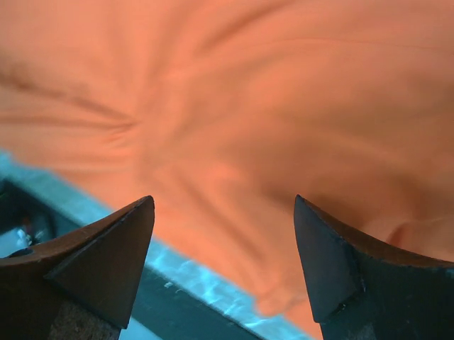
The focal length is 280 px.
jaw tip to the orange cloth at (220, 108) distance = 61 mm
